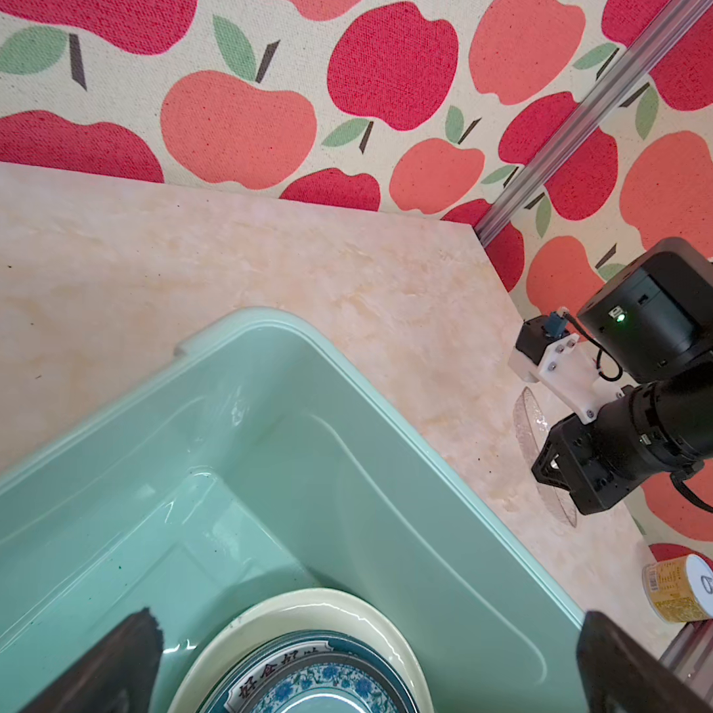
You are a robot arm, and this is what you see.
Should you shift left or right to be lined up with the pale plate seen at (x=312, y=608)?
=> left
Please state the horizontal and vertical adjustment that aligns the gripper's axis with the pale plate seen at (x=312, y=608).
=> 4.3 centimetres to the left and 21.7 centimetres down
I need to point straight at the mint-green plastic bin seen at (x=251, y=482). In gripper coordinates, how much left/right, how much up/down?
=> 9.7 centimetres to the left and 14.8 centimetres down
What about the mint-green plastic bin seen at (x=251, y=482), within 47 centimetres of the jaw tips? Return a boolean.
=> true
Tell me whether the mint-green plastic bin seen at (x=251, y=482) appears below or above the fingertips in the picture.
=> above
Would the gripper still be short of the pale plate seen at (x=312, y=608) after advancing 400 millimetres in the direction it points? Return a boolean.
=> false
